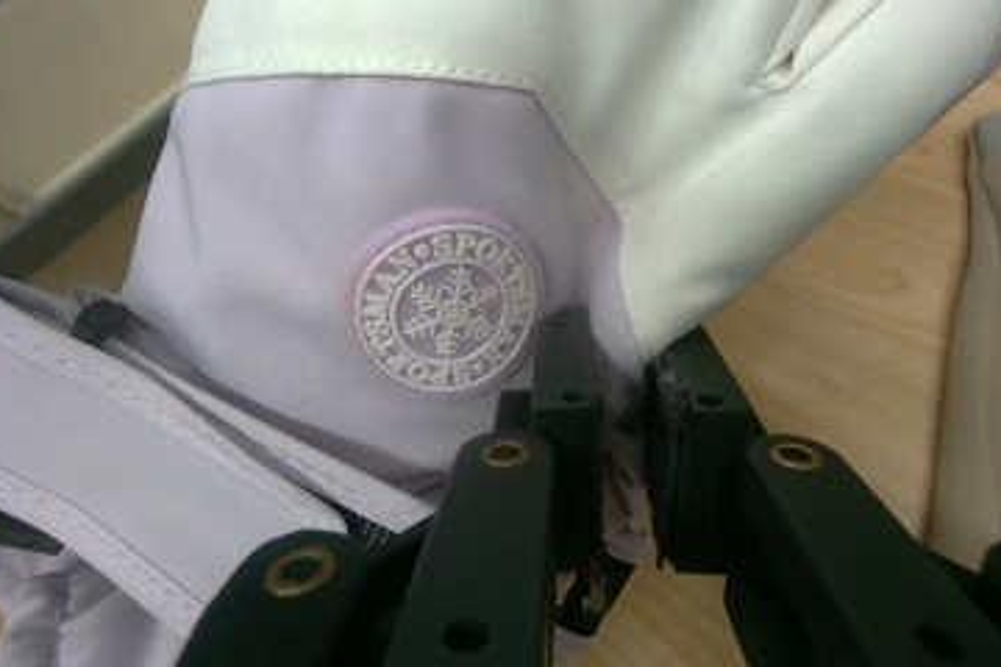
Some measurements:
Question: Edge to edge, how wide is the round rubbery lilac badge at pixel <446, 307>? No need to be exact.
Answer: It's about 3 centimetres across.

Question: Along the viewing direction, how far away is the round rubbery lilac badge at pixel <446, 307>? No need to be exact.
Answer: Somewhere near 9 centimetres.

